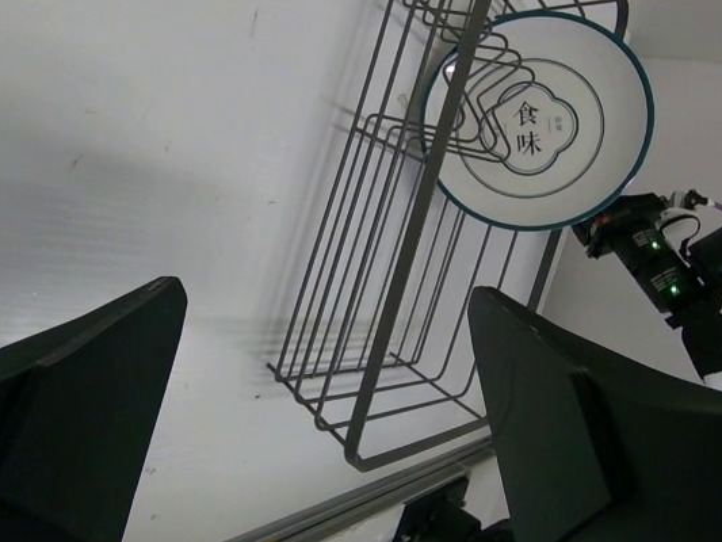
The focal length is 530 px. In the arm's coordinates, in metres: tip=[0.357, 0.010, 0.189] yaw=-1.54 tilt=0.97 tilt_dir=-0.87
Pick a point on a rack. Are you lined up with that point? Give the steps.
Rack: pixel (392, 315)
Where the gripper would land if lowered vertically: (62, 184)
Error right in the image ≈ 0.129 m
Error up in the image ≈ -0.084 m
Image right, in the arm's axes = (cos(yaw), sin(yaw)) = (cos(-1.54), sin(-1.54)) = (0.031, -1.000)
Image up, in the arm's axes = (-sin(yaw), cos(yaw)) = (1.000, 0.031)
Move = error right × image right + error up × image up = 0.129 × (0.031, -1.000) + (-0.084) × (1.000, 0.031) = (-0.080, -0.132) m
Goal = tip + move = (0.357, 0.010) + (-0.080, -0.132) = (0.277, -0.122) m
Length of the move = √((-0.080)² + (-0.132)²) = 0.154 m
Lined up (within 0.02 m)? 0.154 ≥ 0.02, so no
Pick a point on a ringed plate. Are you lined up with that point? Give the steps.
Ringed plate: pixel (543, 119)
Where the gripper would land if lowered vertically: (62, 184)
Error right in the image ≈ 0.338 m
Error up in the image ≈ 0.009 m
Image right, in the arm's axes = (cos(yaw), sin(yaw)) = (cos(-1.54), sin(-1.54)) = (0.031, -1.000)
Image up, in the arm's axes = (-sin(yaw), cos(yaw)) = (1.000, 0.031)
Move = error right × image right + error up × image up = 0.338 × (0.031, -1.000) + 0.009 × (1.000, 0.031) = (0.019, -0.338) m
Goal = tip + move = (0.357, 0.010) + (0.019, -0.338) = (0.376, -0.328) m
Length of the move = √(0.019² + (-0.338)²) = 0.339 m
Lined up (within 0.02 m)? 0.339 ≥ 0.02, so no
